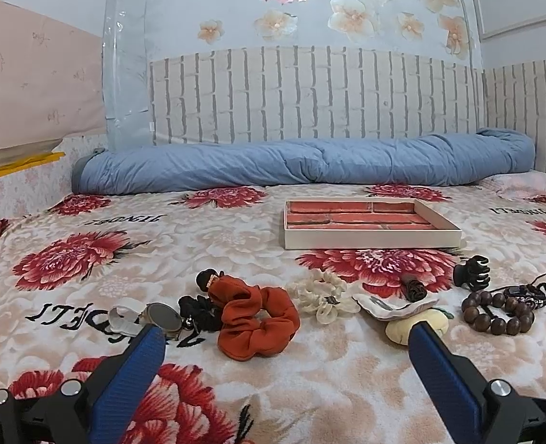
Find the depth of the point at 111,134. -> 134.0 cm
The point at 486,357 vs the point at 46,201: is the first one nearer the camera? -> yep
For this image, determine the depth of the point at 52,344. -> 24.5 cm
Please determine whether the point at 95,321 is closer to the camera than the point at 448,282. -> yep
Compute the norm of the vector from the point at 95,321 to the point at 448,282. -> 46.8 cm
